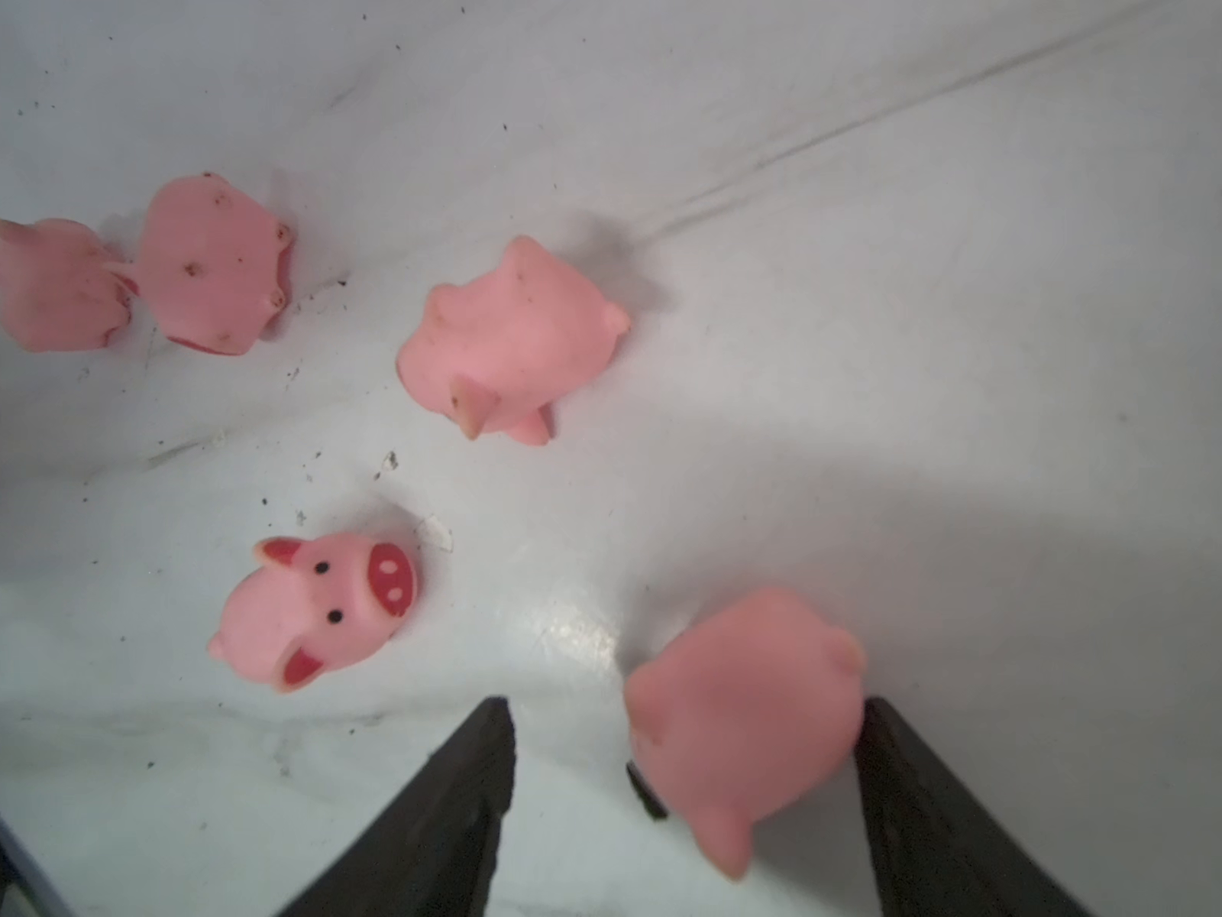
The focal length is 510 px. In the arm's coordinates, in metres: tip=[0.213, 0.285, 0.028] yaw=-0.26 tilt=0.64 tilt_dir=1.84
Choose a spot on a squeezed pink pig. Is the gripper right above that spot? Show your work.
Squeezed pink pig: pixel (202, 275)
Spot straight below the gripper: (673, 726)
Offset right in the image ≈ -0.130 m
Offset up in the image ≈ 0.094 m
Image right, in the arm's axes = (cos(yaw), sin(yaw)) = (cos(-0.26), sin(-0.26)) = (0.966, -0.257)
Image up, in the arm's axes = (-sin(yaw), cos(yaw)) = (0.257, 0.966)
Move = offset right * image right + offset up * image up = -0.130 * (0.966, -0.257) + 0.094 * (0.257, 0.966) = (-0.101, 0.124) m
Goal = tip + move = (0.213, 0.285) + (-0.101, 0.124) = (0.112, 0.409) m
Length of the move = sqrt((-0.101)^2 + 0.124^2) = 0.160 m
Lined up (within 0.02 m)? 0.160 >= 0.02, so no
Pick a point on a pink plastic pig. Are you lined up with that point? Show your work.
Pink plastic pig: pixel (517, 335)
Spot straight below the gripper: (673, 726)
Offset right in the image ≈ -0.026 m
Offset up in the image ≈ 0.068 m
Image right, in the arm's axes = (cos(yaw), sin(yaw)) = (cos(-0.26), sin(-0.26)) = (0.966, -0.257)
Image up, in the arm's axes = (-sin(yaw), cos(yaw)) = (0.257, 0.966)
Move = offset right * image right + offset up * image up = -0.026 * (0.966, -0.257) + 0.068 * (0.257, 0.966) = (-0.008, 0.072) m
Goal = tip + move = (0.213, 0.285) + (-0.008, 0.072) = (0.205, 0.357) m
Length of the move = sqrt((-0.008)^2 + 0.072^2) = 0.072 m
Lined up (within 0.02 m)? 0.072 >= 0.02, so no
